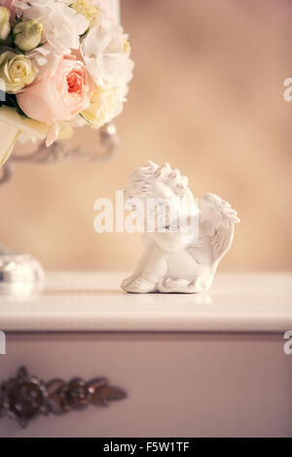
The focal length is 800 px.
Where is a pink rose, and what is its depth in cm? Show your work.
Pixel: (57, 95)
Edge pixels: (31, 118), (86, 69)
Size in pixels = √((86 - 31)² + (118 - 69)²) = 74 px
Actual size ≈ 5.9 cm
Depth = focal length × actual size / size in pixels = 800 × 5.9 / 74 = 63.8 cm
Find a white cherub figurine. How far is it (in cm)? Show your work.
Pixel: (176, 245)
Edge pixels: (167, 163), (184, 292)
Size in pixels = √((184 - 167)² + (292 - 163)²) = 130 px
Actual size ≈ 11.3 cm
Depth = focal length × actual size / size in pixels = 800 × 11.3 / 130 = 69.5 cm
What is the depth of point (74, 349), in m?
0.610
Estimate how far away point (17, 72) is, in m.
0.629
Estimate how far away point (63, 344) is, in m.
0.610
